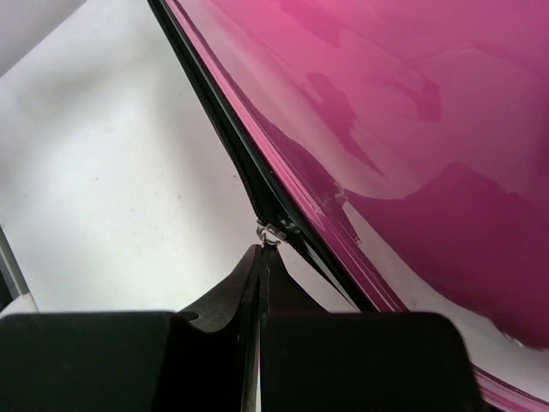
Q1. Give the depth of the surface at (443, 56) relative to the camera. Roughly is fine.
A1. 28 cm or so.

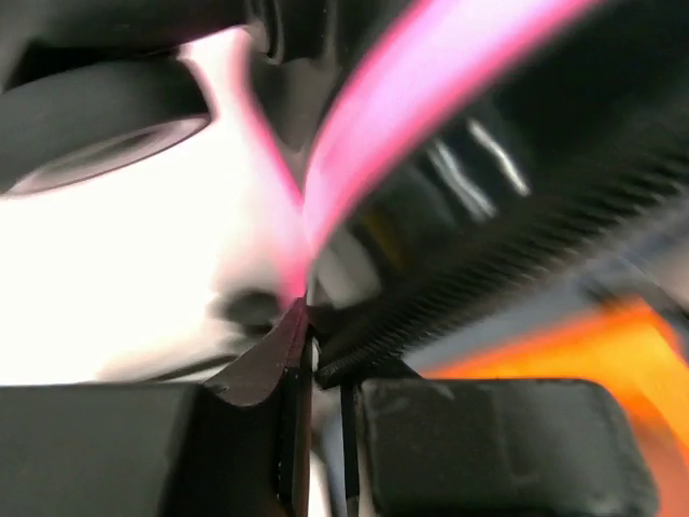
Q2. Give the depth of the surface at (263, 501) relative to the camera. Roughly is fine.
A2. 6 cm or so.

